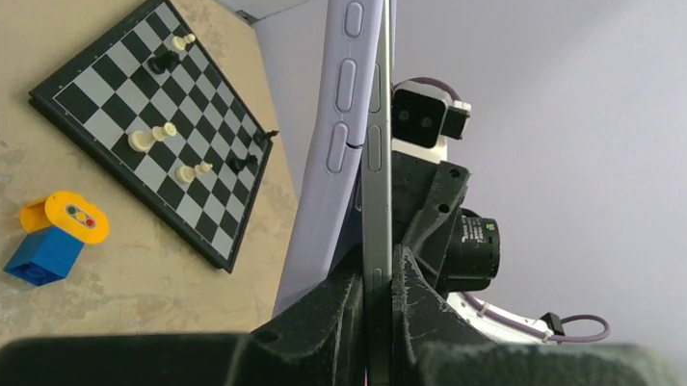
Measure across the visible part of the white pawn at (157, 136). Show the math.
Actual size ≈ 5.7 cm
Opposite edges: (129, 143), (176, 132)
Size in pixels = √((176 − 129)² + (143 − 132)²) = 48 px
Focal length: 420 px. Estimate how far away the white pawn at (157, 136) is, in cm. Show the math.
Depth = focal length × actual size ÷ size in pixels = 420 × 5.7 ÷ 48 = 49.9 cm
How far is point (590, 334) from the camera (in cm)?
77.7
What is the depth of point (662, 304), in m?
0.759
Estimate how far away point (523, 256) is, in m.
0.815
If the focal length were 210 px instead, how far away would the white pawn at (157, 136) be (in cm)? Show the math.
Depth = focal length × actual size ÷ size in pixels = 210 × 5.7 ÷ 48 = 24.9 cm
